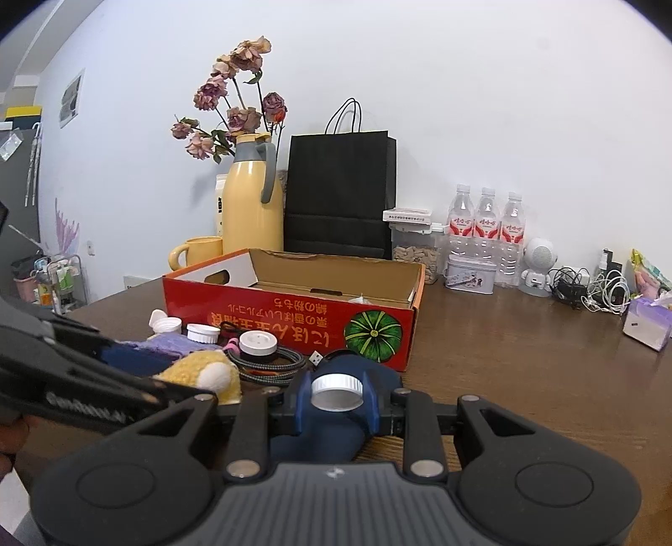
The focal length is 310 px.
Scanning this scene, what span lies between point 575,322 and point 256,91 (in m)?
1.015

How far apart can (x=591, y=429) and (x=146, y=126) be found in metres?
1.520

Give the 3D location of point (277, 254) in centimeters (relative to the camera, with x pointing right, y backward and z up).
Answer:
(-10.8, -56.0, 8.9)

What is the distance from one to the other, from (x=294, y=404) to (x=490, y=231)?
2.203 feet

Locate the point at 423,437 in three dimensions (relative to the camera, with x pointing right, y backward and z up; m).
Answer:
(0.021, -0.069, -0.033)

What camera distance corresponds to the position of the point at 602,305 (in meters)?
0.522

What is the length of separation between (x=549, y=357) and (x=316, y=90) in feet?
2.715

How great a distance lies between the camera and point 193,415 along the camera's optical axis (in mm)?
76

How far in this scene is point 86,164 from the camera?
1184mm

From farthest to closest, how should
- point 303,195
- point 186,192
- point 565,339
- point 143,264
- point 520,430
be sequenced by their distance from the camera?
point 143,264 > point 186,192 > point 303,195 > point 565,339 > point 520,430

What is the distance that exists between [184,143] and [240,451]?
1167 millimetres

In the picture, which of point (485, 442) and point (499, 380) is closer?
point (485, 442)

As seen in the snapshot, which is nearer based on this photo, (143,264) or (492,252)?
(492,252)

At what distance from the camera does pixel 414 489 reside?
5.0 cm

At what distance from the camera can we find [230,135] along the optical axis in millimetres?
619

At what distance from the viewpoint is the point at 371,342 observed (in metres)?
0.310

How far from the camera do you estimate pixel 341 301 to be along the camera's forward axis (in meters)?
0.305

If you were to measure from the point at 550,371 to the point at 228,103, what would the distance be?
1041 millimetres

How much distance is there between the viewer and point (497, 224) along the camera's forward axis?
2.059ft

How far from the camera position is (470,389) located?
0.934 feet

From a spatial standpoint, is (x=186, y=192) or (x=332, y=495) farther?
(x=186, y=192)

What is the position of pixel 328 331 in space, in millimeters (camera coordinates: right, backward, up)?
(-9, -321, -29)

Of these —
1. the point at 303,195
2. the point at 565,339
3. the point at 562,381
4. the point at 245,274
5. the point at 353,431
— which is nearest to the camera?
the point at 353,431
